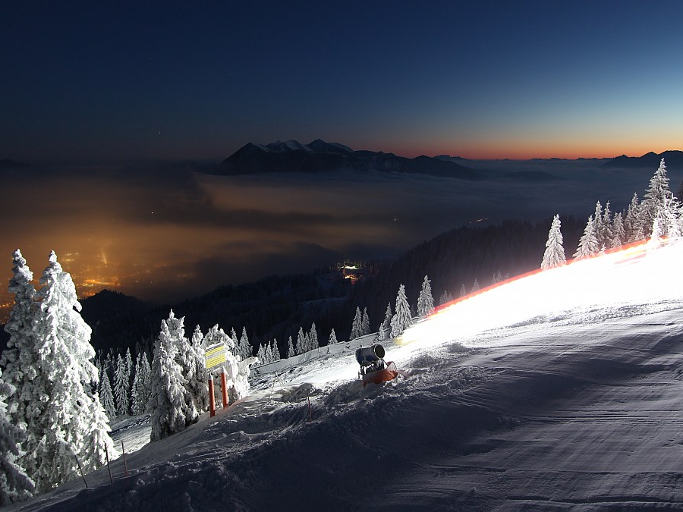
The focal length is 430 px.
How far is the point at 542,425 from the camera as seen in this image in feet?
33.4

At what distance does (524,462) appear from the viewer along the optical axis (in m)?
8.78

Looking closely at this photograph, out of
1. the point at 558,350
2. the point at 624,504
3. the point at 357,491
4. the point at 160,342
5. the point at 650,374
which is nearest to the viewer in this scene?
the point at 624,504

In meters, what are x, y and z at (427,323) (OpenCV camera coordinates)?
(9.57, 7.50, 47.97)

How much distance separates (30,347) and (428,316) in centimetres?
6138

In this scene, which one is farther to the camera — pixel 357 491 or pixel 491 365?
pixel 491 365

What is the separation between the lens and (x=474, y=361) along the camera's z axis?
48.4 ft

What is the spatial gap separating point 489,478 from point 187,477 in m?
6.35

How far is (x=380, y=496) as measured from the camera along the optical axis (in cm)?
844

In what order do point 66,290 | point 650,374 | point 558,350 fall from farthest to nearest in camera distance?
point 66,290, point 558,350, point 650,374

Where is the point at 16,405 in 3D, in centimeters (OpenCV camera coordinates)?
(-1381, 637, 1871)

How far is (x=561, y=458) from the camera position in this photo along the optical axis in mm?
8738

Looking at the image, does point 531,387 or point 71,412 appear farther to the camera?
point 71,412

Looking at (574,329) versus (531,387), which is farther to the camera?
(574,329)

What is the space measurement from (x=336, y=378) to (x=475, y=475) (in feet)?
65.7

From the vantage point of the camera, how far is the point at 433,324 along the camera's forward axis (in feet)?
144

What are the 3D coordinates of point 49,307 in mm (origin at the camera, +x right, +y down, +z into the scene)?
(-12686, 2256, 19132)

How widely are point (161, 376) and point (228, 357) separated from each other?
468 cm

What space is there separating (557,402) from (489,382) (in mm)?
1922

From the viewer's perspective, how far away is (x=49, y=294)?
1912 cm

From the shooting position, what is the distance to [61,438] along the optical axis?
761 inches

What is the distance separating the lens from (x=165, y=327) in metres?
26.6

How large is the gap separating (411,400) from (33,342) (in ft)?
55.3
